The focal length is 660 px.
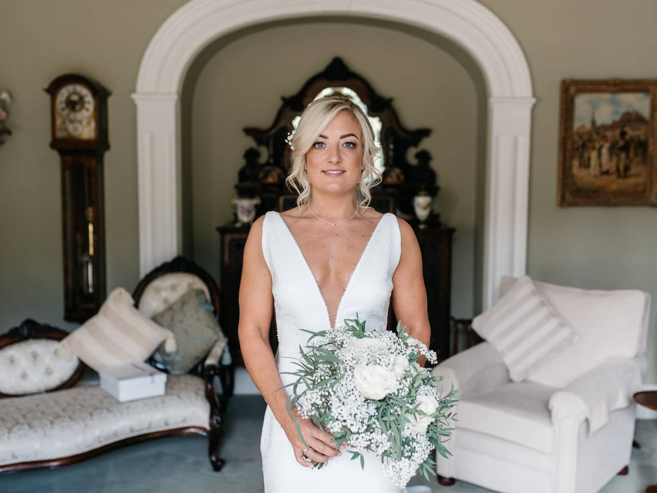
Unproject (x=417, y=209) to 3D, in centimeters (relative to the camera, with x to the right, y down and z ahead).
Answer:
(65, -27, 478)

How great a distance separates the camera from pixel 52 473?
355 cm

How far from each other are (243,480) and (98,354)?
1.13 m

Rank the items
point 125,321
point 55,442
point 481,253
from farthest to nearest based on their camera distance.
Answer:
point 481,253 → point 125,321 → point 55,442

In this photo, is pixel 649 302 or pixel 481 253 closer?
pixel 649 302

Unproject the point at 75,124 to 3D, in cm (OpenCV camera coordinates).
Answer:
(-168, -81, 439)

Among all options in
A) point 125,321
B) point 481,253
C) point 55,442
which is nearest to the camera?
point 55,442

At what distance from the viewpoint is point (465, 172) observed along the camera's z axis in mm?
5145

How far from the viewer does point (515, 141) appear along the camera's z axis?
4487mm

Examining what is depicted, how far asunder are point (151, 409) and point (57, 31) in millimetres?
2644

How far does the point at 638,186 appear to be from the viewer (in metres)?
4.43

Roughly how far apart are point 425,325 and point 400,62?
3607 millimetres

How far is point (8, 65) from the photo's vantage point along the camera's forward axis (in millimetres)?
4465

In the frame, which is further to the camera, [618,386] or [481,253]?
[481,253]

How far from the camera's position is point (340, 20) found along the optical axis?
4.97 metres

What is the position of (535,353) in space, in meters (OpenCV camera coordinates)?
(1.17, 0.60, 3.69)

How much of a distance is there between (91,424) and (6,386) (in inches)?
25.6

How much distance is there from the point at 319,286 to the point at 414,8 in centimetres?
325

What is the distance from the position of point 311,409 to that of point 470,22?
142 inches

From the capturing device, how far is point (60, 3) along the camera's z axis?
4.43m

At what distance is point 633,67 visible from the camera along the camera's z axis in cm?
439

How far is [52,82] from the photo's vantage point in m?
4.33
